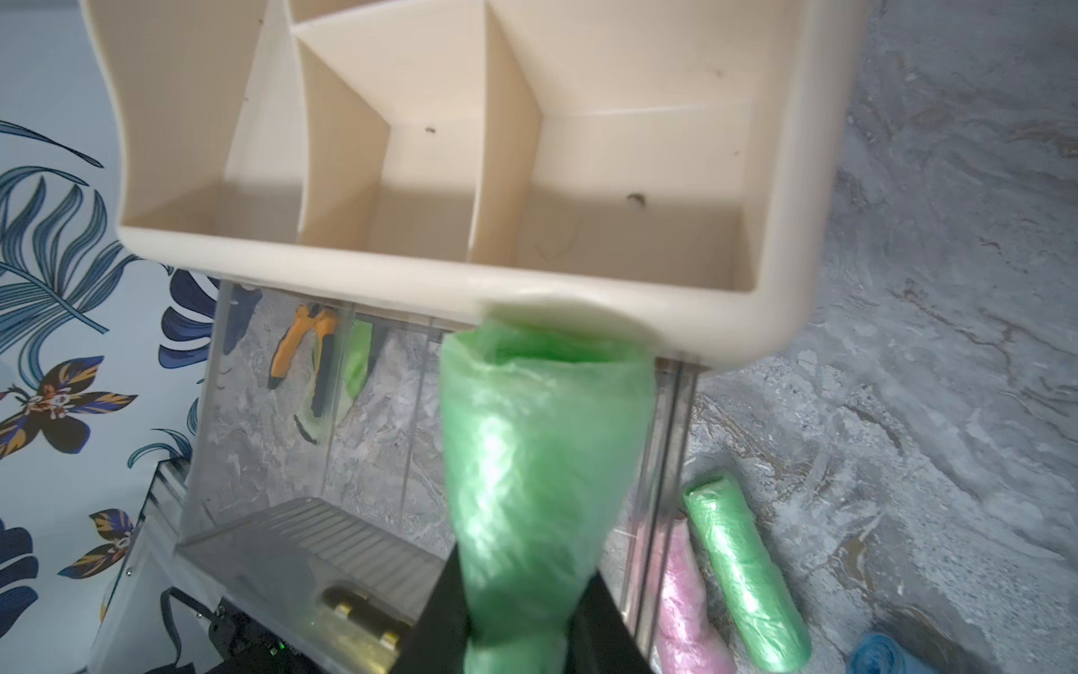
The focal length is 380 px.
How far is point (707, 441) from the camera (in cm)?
28.0
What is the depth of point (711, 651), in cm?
23.9
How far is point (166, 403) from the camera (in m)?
0.492
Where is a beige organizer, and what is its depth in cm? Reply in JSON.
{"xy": [556, 162], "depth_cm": 9.9}
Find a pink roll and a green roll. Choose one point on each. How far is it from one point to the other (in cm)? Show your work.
Pink roll: at (690, 644), depth ≈ 24.0 cm
Green roll: at (761, 607), depth ≈ 22.9 cm
Gap across the image ≈ 4.8 cm
Depth gap = 24.0 - 22.9 = 1.1 cm
Total distance = √(gap across the image² + depth gap²) = √(4.8² + 1.1²) = 4.9 cm
